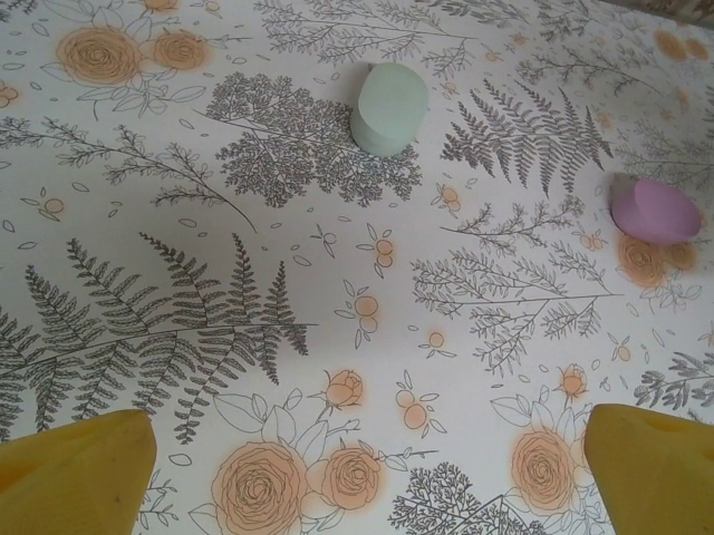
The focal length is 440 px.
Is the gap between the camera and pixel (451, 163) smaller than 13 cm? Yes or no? no
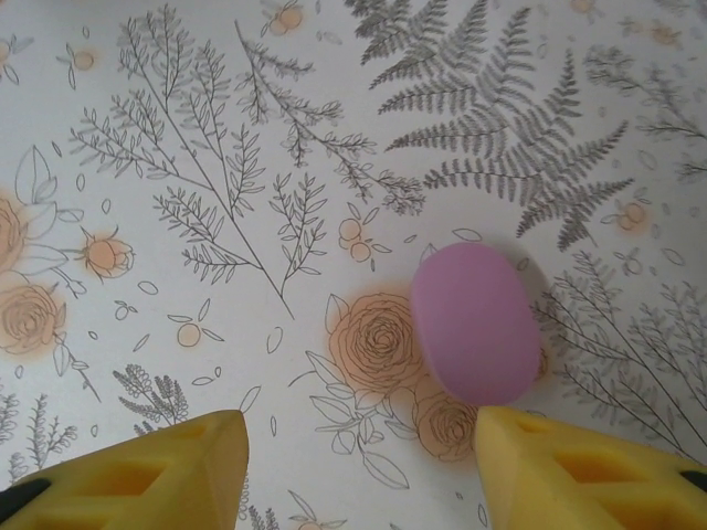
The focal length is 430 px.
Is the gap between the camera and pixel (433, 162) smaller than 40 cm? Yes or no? yes
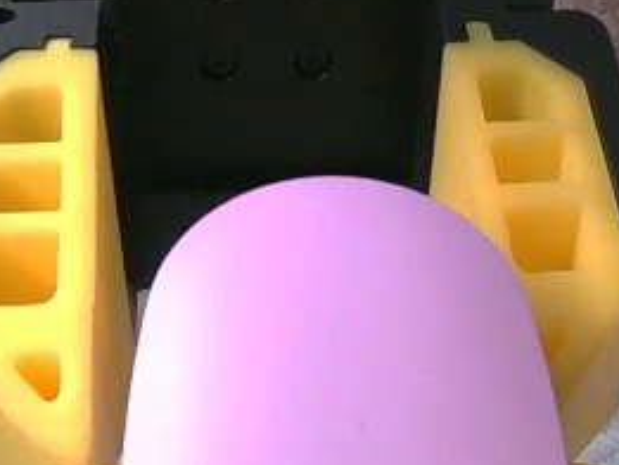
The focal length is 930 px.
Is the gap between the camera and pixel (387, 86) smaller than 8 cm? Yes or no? no
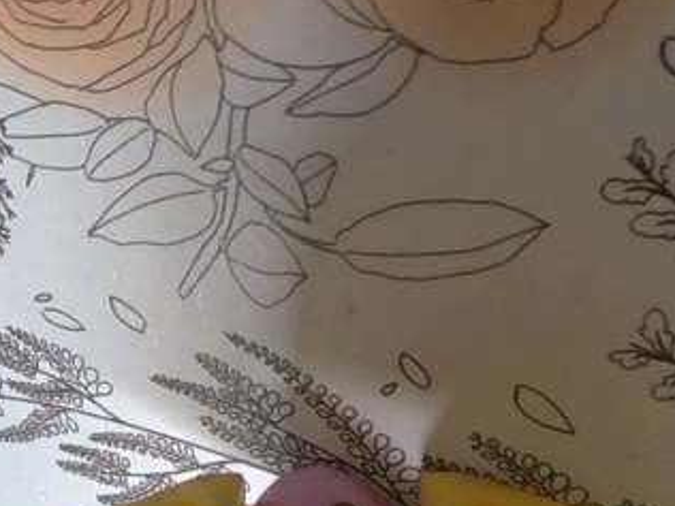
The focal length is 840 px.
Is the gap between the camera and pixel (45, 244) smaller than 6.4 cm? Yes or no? no
